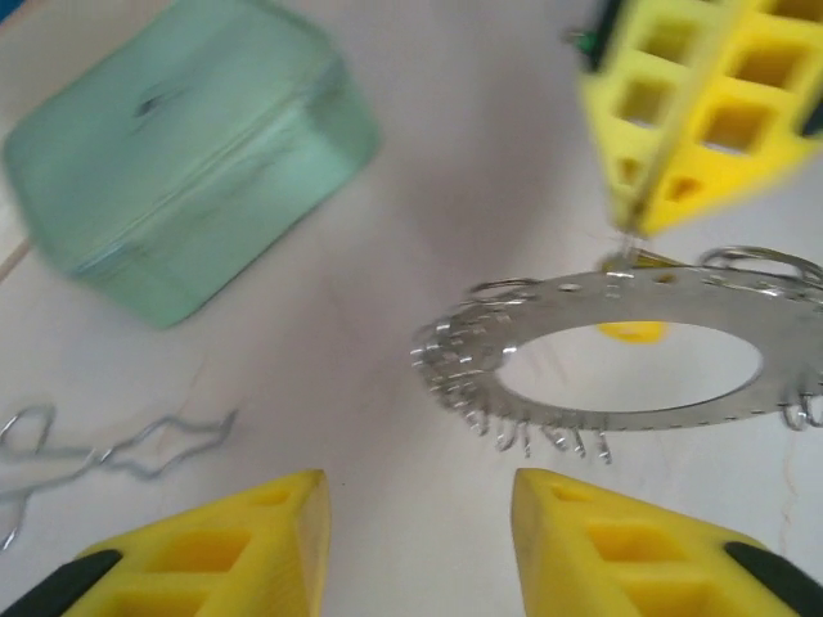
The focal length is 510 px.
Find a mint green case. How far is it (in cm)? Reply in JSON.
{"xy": [158, 174], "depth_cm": 33.9}
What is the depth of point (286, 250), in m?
0.395
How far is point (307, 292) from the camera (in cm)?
36.9
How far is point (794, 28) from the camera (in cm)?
8.9
